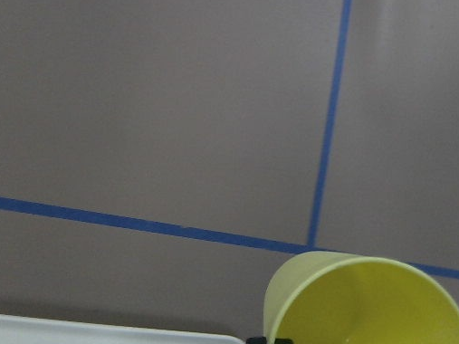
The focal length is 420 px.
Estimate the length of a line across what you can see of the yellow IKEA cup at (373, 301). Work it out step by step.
Physical size: about 9.7 cm
Edge pixels: (264, 301), (453, 301)
Apparent size = 453 - 264 = 189 px
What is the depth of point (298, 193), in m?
0.44
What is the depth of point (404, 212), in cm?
47.1
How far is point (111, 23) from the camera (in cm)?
40.3
